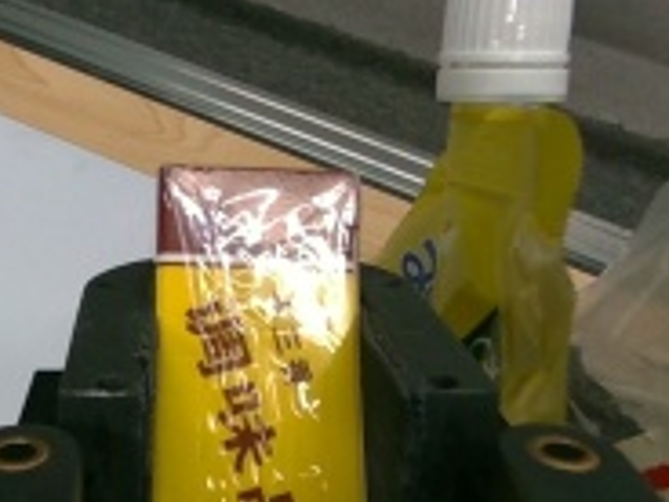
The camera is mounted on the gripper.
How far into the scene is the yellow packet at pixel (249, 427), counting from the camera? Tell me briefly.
About 0.090m from the camera.
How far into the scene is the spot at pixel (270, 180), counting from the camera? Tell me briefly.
About 0.100m from the camera.
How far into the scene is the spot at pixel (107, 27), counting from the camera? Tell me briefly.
About 1.303m from the camera.
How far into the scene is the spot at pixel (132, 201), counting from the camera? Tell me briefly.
About 0.354m from the camera.
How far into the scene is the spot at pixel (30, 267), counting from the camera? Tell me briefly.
About 0.322m from the camera.
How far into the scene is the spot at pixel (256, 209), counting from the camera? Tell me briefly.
About 0.098m from the camera.
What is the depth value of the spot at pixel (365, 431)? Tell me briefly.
Roughly 0.091m.
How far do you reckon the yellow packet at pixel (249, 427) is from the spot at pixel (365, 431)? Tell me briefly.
~0.013m
